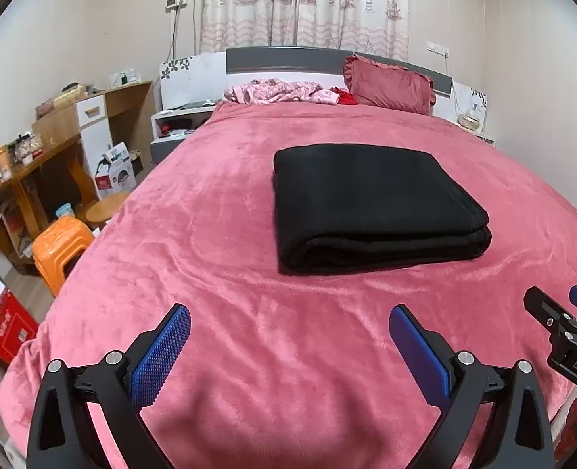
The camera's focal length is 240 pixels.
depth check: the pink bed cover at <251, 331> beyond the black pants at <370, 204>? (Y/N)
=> N.
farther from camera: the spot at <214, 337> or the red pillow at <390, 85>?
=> The red pillow at <390, 85>.
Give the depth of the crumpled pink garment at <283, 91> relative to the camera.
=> 1.312 m.
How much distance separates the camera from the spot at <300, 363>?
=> 0.180 m.
